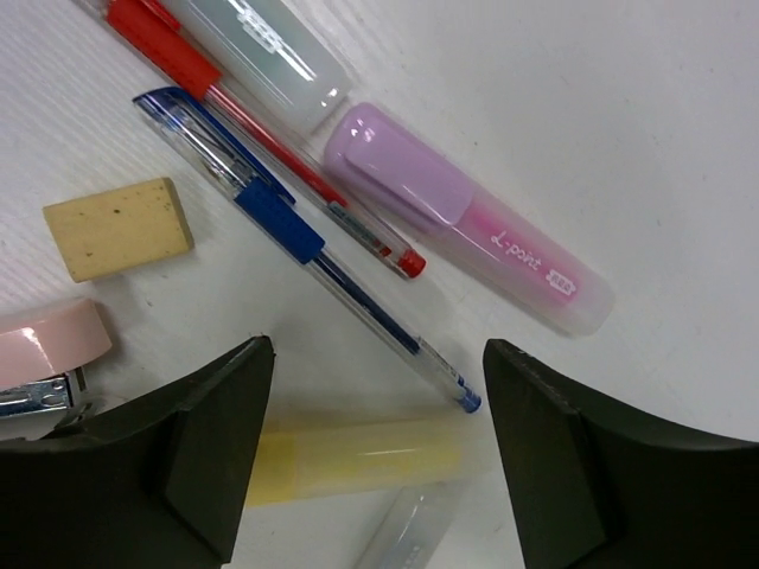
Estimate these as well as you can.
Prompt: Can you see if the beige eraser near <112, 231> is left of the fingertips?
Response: yes

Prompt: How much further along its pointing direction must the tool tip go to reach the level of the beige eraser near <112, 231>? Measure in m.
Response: Around 0.010 m to go.

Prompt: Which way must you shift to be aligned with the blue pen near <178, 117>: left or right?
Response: The blue pen near <178, 117>? left.

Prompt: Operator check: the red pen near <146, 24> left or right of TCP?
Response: Left for the red pen near <146, 24>.

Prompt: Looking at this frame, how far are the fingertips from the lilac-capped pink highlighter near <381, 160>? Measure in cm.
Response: My estimate: 5.8 cm.

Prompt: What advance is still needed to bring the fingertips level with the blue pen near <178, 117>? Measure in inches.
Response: Estimated 1.5 in.

